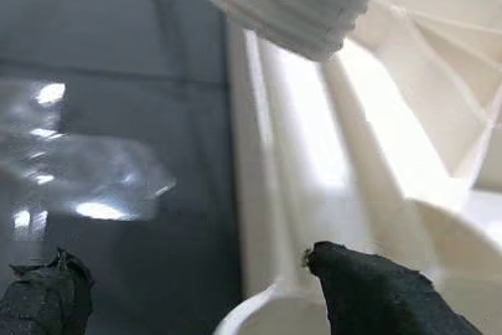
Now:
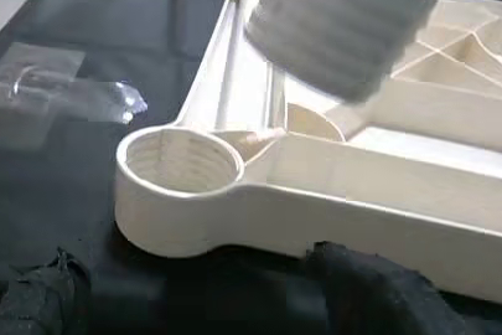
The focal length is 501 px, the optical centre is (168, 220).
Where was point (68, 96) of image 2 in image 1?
[53, 170]
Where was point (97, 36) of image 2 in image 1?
[71, 55]
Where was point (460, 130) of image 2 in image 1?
out of view
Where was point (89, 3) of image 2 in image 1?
out of view
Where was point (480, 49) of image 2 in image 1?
out of view
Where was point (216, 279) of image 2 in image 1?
out of view
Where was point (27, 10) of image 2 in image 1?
out of view
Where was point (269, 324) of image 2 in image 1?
out of view
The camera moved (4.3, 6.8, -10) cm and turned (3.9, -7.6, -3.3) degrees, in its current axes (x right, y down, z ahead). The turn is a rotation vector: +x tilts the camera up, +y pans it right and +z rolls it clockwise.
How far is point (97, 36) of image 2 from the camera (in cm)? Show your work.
Same point in image 1: (71, 55)
Lens distortion: small
With the camera's turn undone = (71, 55) rotated by (-3.9, 7.6, 3.3) degrees = (148, 91)
Disparity in y = 91 - 36 = 55 px
Pixels from centre = 91 - 220 = -129 px
Depth = (focal length * move down - pixels from centre * move ahead) / disparity = (501 * 6.8 - (-129) * (-10)) / 55 = (3406.8 - 1290) / 55 = 2116.8 / 55 = 38.5 cm
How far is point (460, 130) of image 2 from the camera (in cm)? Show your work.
Same point in image 1: out of view, so can't triangulate
Depth ~ 31.9 cm
